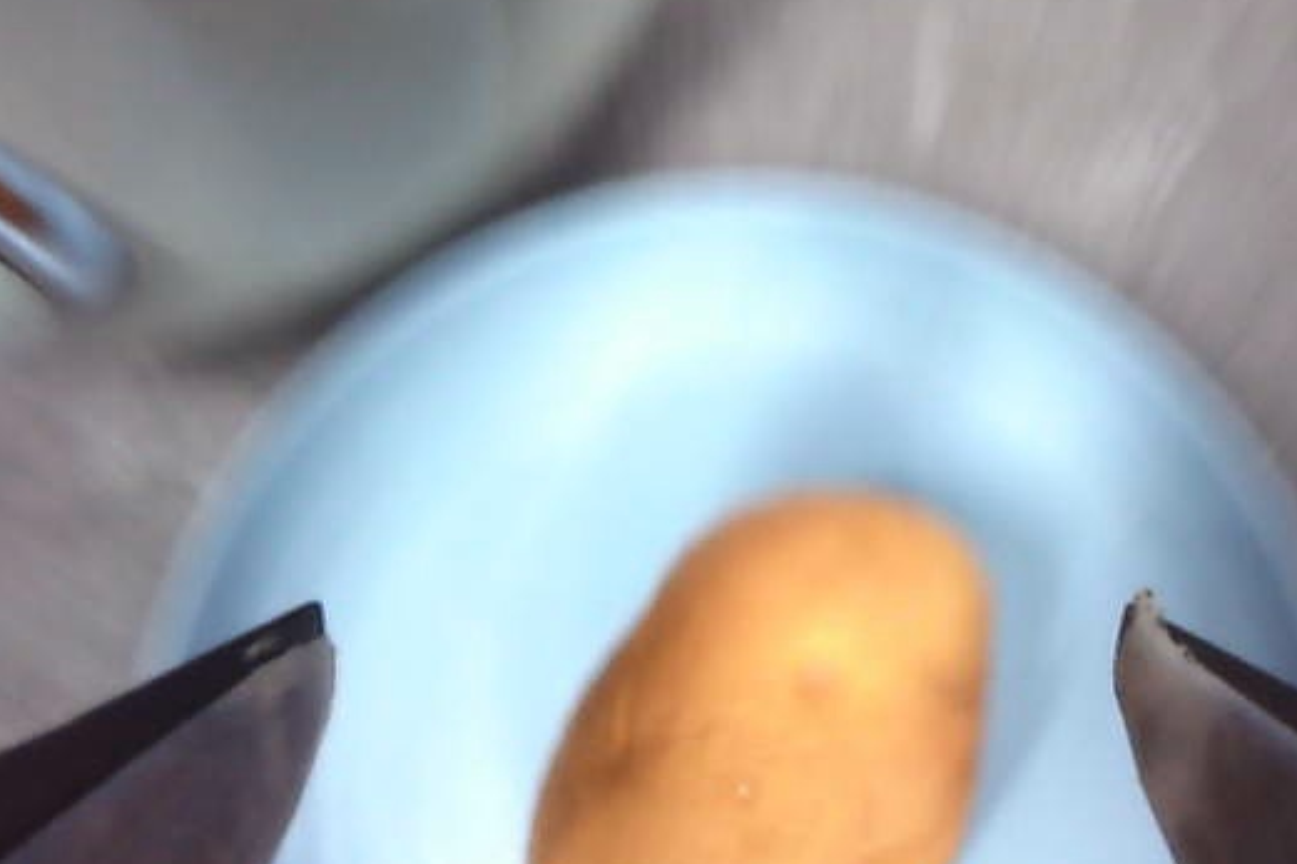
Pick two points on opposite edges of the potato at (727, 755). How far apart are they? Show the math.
Real size ~ 5.9 cm
Edge pixels: (556, 755), (974, 755)
Size in the image = 974 - 556 = 418 px
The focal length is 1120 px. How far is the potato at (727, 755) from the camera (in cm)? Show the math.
Depth = focal length * real size / size in the image = 1120 * 5.9 / 418 = 15.8 cm
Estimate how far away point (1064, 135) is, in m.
0.232
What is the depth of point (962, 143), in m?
0.233
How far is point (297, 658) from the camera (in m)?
0.099
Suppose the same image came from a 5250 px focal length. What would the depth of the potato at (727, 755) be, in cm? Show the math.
Depth = focal length * real size / size in the image = 5250 * 5.9 / 418 = 74.1 cm
